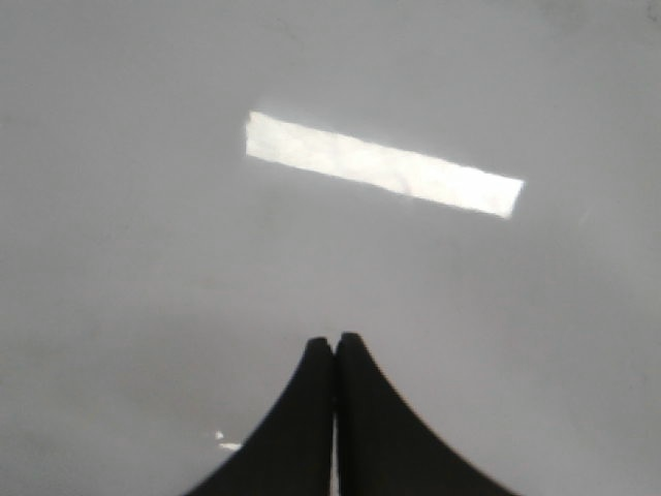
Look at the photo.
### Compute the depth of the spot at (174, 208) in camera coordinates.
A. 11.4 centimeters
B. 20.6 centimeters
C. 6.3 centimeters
B

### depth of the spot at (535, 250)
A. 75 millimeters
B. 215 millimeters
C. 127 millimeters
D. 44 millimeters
B

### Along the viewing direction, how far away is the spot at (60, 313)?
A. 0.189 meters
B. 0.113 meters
A

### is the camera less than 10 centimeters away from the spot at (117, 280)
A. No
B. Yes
A

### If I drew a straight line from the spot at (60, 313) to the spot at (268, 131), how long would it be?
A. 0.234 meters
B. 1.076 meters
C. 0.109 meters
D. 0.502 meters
C

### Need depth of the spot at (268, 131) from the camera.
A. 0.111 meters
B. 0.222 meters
B

